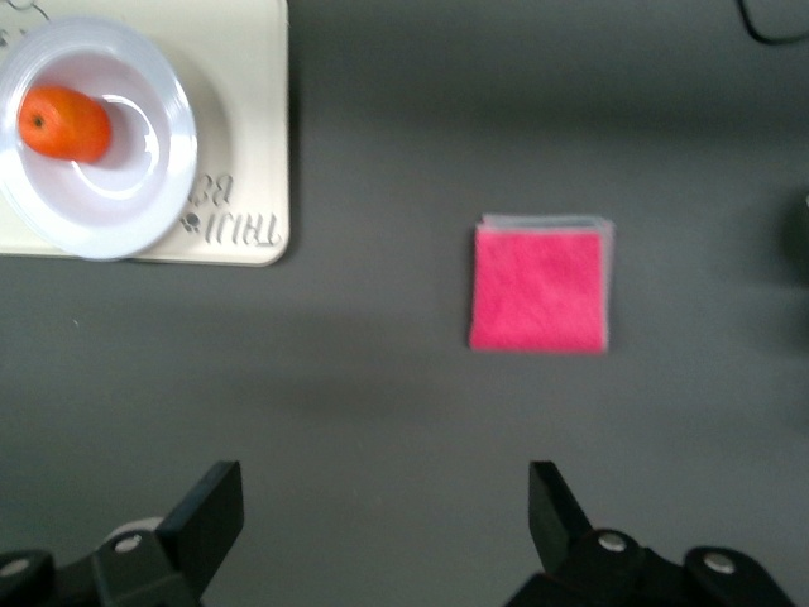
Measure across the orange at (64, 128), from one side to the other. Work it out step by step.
Physical size ≈ 6.5 cm
Edges: (57, 158), (74, 89)
Size in pixels = √((74 - 57)² + (158 - 89)²) = 71 px
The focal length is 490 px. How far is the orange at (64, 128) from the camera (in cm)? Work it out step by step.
Distance = focal length · physical size / size in pixels = 490 · 6.5 / 71 = 44.9 cm
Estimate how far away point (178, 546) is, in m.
0.11
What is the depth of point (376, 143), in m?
0.46
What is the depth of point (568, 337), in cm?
43.9
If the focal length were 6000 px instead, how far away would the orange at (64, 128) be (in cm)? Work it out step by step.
Distance = focal length · physical size / size in pixels = 6000 · 6.5 / 71 = 549.3 cm
